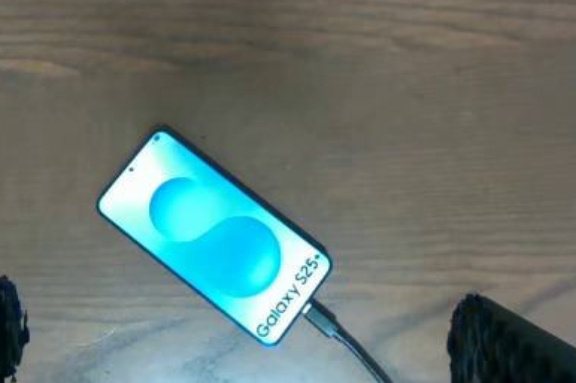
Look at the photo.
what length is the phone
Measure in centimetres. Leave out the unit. 15.6
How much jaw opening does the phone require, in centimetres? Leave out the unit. 7.7
